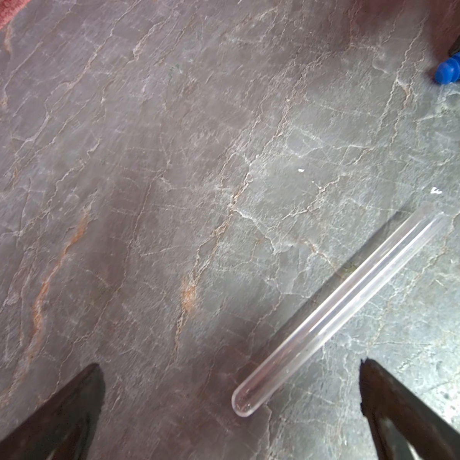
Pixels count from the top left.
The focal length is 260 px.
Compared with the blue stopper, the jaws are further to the left in the image.
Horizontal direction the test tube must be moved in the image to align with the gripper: left.
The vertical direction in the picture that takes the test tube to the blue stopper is up.
